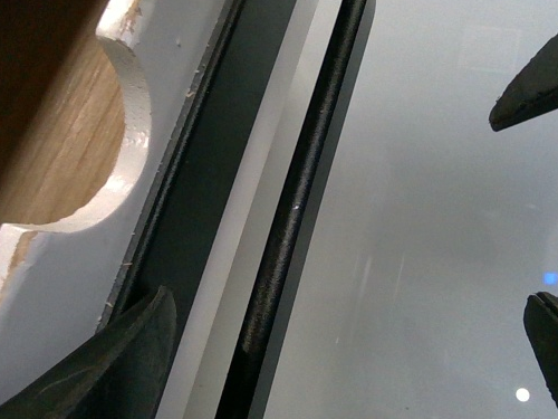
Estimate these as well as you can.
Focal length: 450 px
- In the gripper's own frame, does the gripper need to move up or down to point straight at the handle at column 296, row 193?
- It's up in the gripper's frame.
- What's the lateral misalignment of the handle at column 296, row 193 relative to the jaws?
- It's 1.1 centimetres to the left.
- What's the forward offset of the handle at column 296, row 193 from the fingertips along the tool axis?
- 1.2 centimetres or so.
